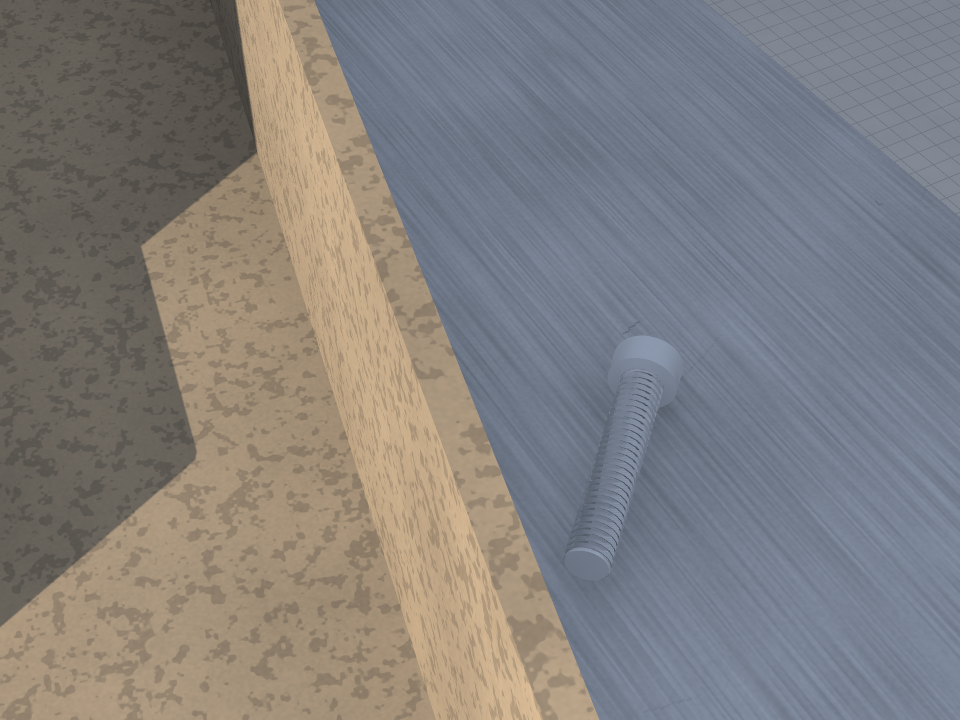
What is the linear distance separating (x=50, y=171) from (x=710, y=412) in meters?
0.144

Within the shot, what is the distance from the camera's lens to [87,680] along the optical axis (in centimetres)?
24.4

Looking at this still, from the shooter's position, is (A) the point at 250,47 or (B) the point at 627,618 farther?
(A) the point at 250,47

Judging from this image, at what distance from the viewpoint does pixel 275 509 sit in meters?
0.267

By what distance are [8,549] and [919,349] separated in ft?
0.538

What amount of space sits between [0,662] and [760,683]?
0.380 feet

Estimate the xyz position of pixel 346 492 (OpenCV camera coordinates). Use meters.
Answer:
(-0.022, 0.022, 0.270)

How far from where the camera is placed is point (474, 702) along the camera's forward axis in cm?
19.8

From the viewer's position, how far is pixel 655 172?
0.333m

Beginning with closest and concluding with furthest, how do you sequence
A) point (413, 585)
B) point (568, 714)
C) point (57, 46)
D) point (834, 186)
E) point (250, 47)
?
point (568, 714) < point (413, 585) < point (250, 47) < point (834, 186) < point (57, 46)

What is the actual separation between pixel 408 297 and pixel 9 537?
0.332 feet

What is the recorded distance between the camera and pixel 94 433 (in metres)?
0.280

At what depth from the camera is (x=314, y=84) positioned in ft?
0.751

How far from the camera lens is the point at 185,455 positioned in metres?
0.276

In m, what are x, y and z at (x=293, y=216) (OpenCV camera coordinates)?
(-0.033, -0.026, 0.289)

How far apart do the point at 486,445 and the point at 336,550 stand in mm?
86

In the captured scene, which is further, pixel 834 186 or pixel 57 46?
pixel 57 46

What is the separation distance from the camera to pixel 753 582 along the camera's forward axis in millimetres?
260

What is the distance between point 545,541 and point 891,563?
5.6cm

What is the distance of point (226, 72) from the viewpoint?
1.160 ft

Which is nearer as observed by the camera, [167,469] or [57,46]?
[167,469]

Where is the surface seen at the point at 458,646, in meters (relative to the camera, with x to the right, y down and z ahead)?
(-0.003, 0.036, 0.201)

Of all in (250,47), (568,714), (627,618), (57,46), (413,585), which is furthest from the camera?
(57,46)
